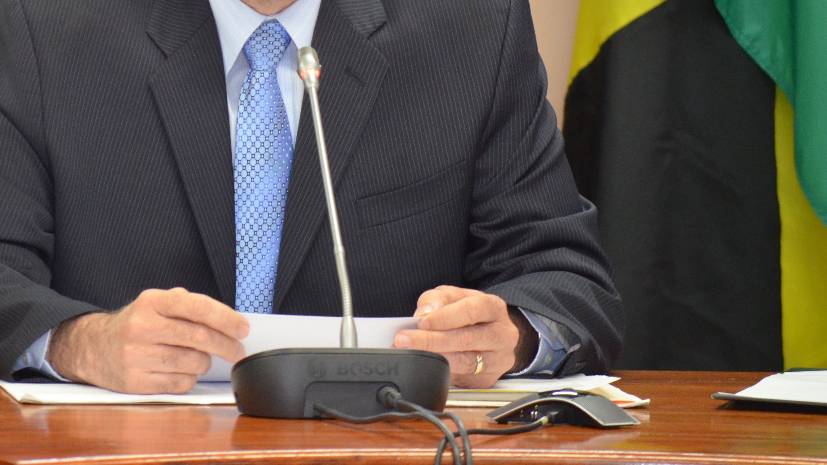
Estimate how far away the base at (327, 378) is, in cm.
885.0
